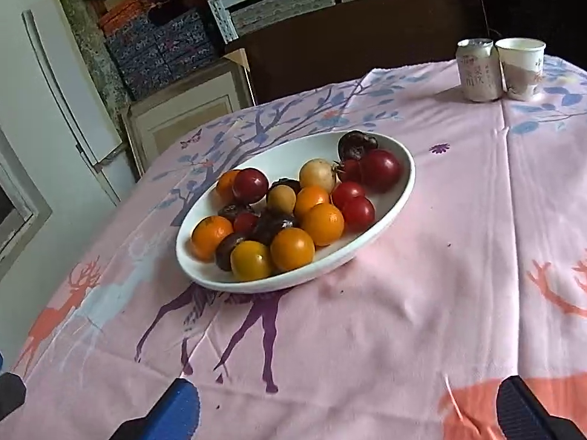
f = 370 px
**Question:** To keep the red fruit at (378, 165) from colliding with the paper cup, which sideways direction in the image should it not be moved, left or right?
**Answer:** right

**Question:** If the paper cup is struck on the side facing toward the red fruit at (378, 165), which way does it get knocked from the camera's view, right or left?
**Answer:** right

